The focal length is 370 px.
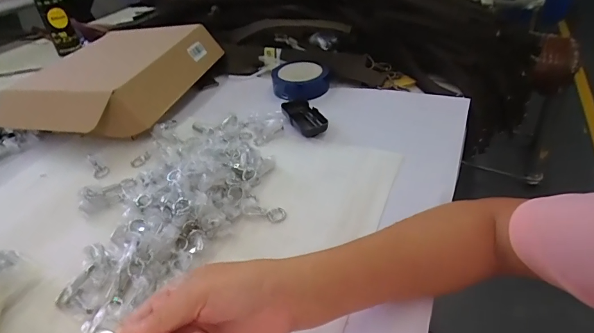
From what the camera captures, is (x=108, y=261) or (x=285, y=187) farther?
(x=285, y=187)

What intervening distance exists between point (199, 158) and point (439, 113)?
0.467m

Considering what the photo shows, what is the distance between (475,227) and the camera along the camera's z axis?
378mm

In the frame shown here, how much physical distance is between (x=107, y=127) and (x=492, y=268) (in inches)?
23.77

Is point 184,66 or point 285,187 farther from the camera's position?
point 184,66

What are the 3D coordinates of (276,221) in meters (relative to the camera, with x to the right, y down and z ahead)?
(-0.027, 0.072, 0.489)

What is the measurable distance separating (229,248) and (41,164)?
399 mm

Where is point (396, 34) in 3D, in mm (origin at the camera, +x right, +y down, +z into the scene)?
(210, -281, 787)

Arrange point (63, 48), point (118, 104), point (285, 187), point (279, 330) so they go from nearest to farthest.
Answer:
1. point (279, 330)
2. point (285, 187)
3. point (118, 104)
4. point (63, 48)

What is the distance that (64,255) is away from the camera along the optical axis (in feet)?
1.569

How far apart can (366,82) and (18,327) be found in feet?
2.205

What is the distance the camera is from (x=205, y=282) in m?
0.276

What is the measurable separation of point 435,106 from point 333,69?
22.1 centimetres

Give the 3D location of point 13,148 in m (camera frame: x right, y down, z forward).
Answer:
(-0.502, -0.031, 0.658)

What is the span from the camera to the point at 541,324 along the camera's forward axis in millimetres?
1036

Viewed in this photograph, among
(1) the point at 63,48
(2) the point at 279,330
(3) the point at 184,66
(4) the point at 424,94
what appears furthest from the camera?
(1) the point at 63,48

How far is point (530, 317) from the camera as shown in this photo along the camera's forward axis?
1.040m

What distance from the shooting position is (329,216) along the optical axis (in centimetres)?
52.8

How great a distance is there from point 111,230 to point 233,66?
0.513 metres

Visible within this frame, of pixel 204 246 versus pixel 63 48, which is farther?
pixel 63 48

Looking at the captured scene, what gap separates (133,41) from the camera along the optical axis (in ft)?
3.069

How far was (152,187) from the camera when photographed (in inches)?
20.43

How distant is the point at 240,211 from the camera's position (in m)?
0.490
